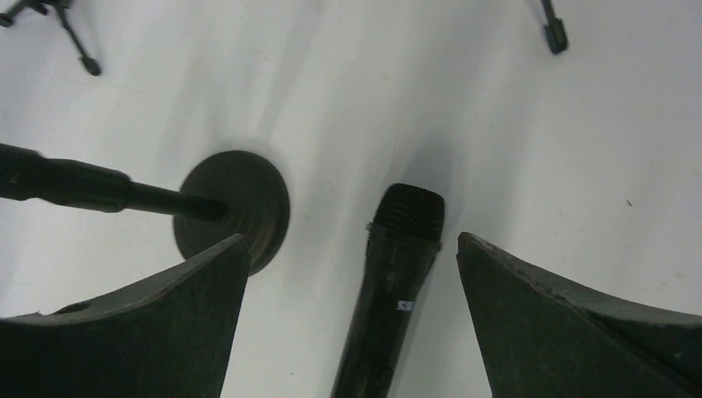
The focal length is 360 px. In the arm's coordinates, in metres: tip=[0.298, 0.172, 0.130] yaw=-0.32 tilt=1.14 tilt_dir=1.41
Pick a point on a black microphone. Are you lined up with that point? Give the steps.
Black microphone: at (406, 227)
Where the gripper would land if lowered straight down: (394, 254)
Error right in the image: about 0.009 m
Error up in the image: about 0.015 m
Image right, in the arm's axes = (cos(yaw), sin(yaw)) = (cos(-0.32), sin(-0.32)) = (0.949, -0.315)
Image up, in the arm's axes = (-sin(yaw), cos(yaw)) = (0.315, 0.949)
Move = error right * image right + error up * image up = 0.009 * (0.949, -0.315) + 0.015 * (0.315, 0.949) = (0.013, 0.011) m
Target = tip + move = (0.298, 0.172) + (0.013, 0.011) = (0.311, 0.183) m
Distance to move = sqrt(0.013^2 + 0.011^2) = 0.017 m
Lined up (within 0.02 m)? 0.017 < 0.02, so yes
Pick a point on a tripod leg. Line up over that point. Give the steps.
Tripod leg: at (88, 61)
Where the gripper would land if lowered straight down: (394, 254)
Error right in the image: about -0.340 m
Error up in the image: about 0.217 m
Image right, in the arm's axes = (cos(yaw), sin(yaw)) = (cos(-0.32), sin(-0.32)) = (0.949, -0.315)
Image up, in the arm's axes = (-sin(yaw), cos(yaw)) = (0.315, 0.949)
Move = error right * image right + error up * image up = -0.340 * (0.949, -0.315) + 0.217 * (0.315, 0.949) = (-0.254, 0.313) m
Target = tip + move = (0.298, 0.172) + (-0.254, 0.313) = (0.044, 0.485) m
Distance to move = sqrt((-0.254)^2 + 0.313^2) = 0.403 m
Lined up before moving (within 0.02 m)? 0.403 >= 0.02, so no
